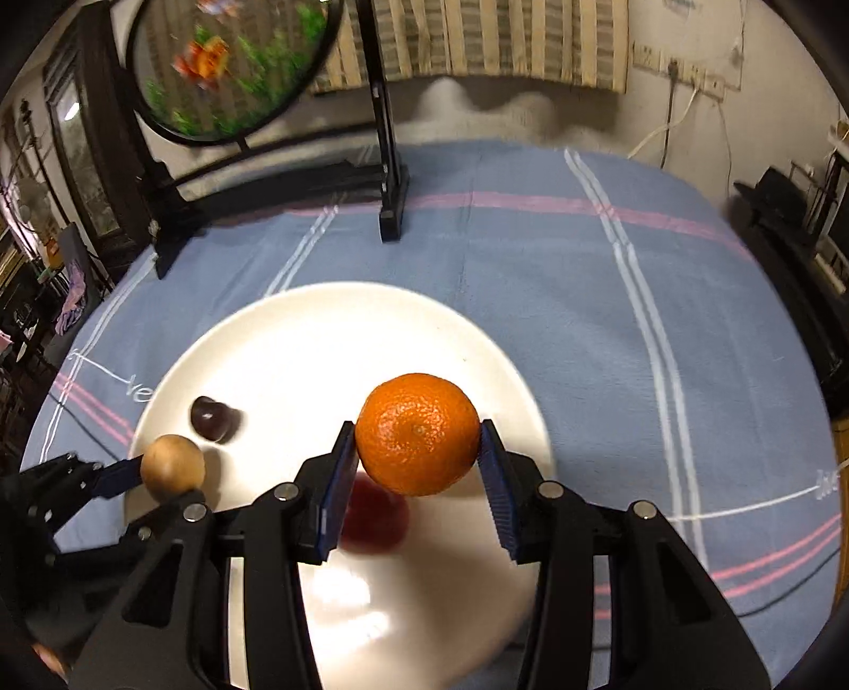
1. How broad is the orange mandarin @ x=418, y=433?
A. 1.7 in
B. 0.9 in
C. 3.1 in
A. 1.7 in
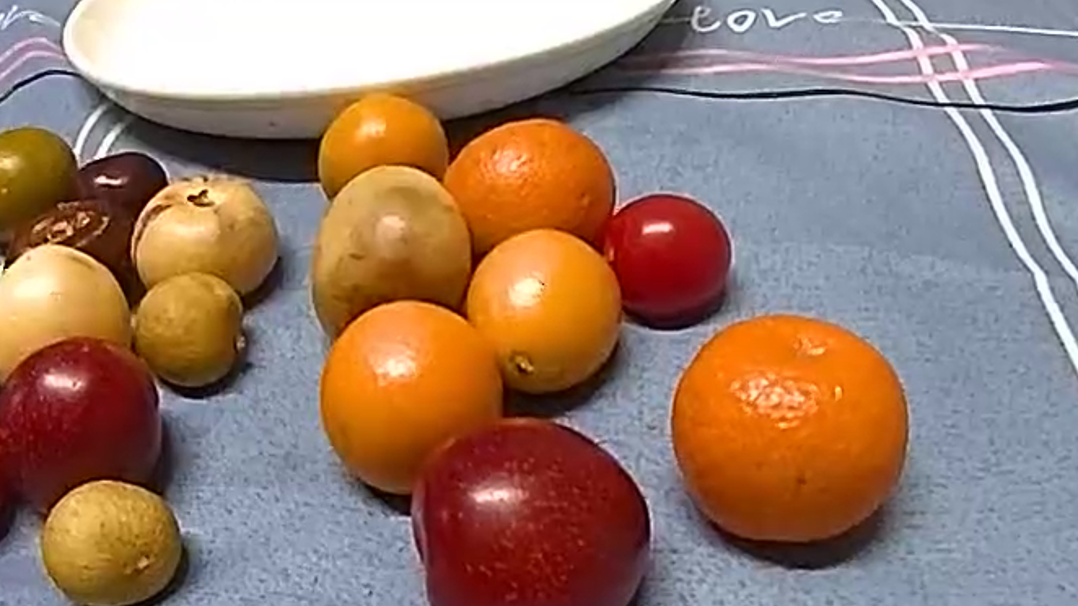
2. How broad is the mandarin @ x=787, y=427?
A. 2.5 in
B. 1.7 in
B. 1.7 in
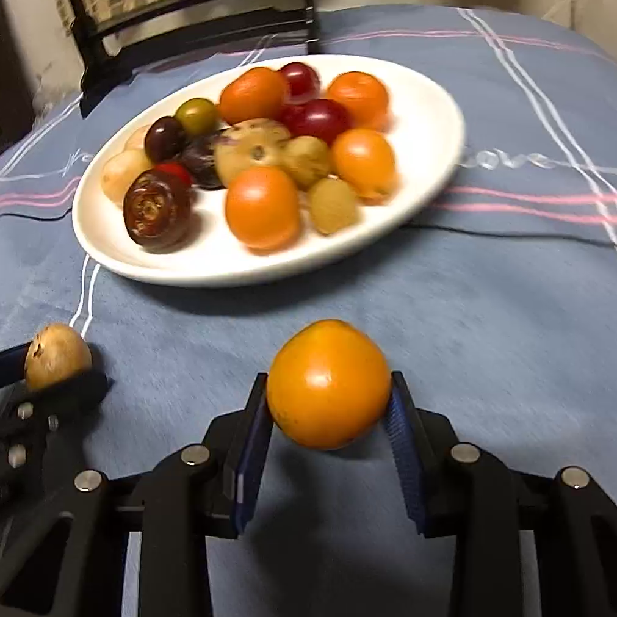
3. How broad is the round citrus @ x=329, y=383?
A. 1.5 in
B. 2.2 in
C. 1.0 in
A. 1.5 in
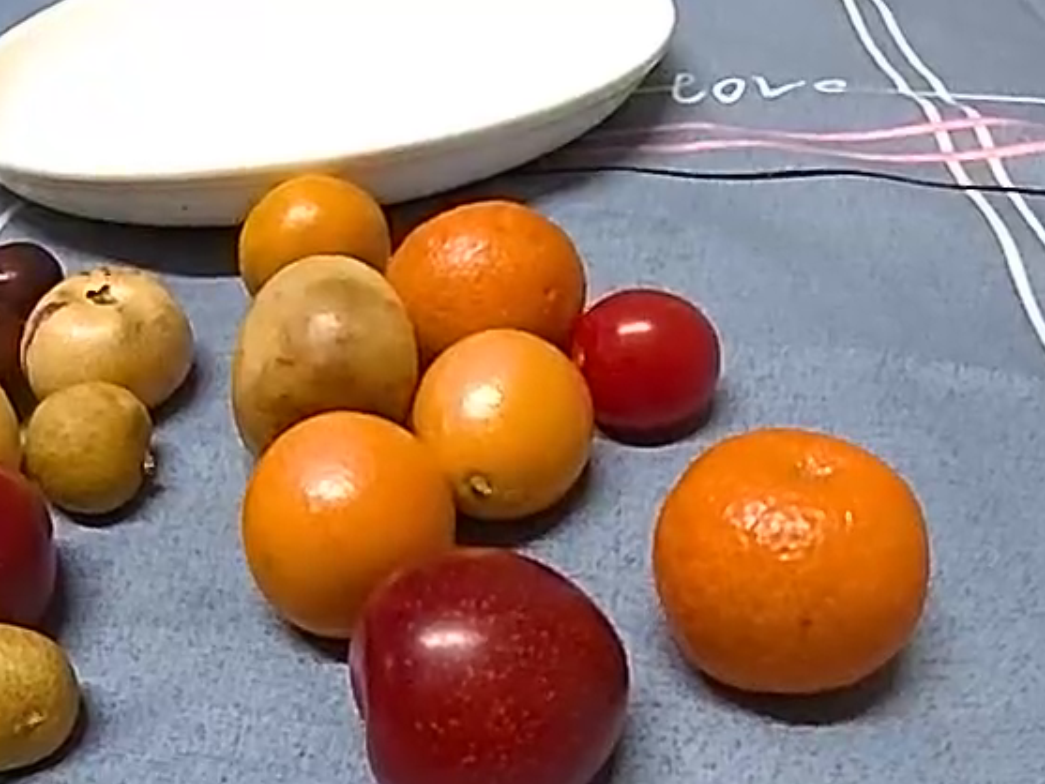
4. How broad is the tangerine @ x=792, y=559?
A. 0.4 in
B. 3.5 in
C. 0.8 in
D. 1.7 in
D. 1.7 in
